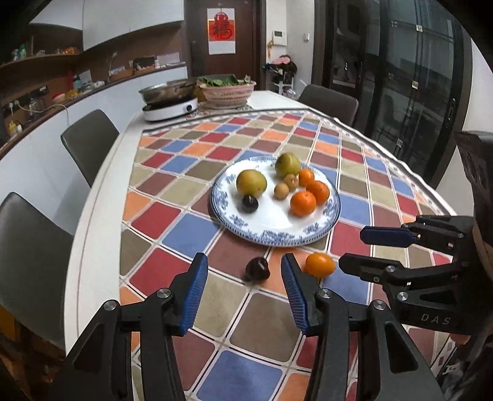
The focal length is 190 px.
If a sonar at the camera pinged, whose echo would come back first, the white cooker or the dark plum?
the dark plum
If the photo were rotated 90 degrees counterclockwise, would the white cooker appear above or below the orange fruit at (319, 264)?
below
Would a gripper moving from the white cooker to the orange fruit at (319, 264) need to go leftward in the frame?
no
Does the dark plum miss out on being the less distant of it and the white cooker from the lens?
no
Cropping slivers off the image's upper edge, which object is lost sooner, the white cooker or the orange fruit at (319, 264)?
the white cooker
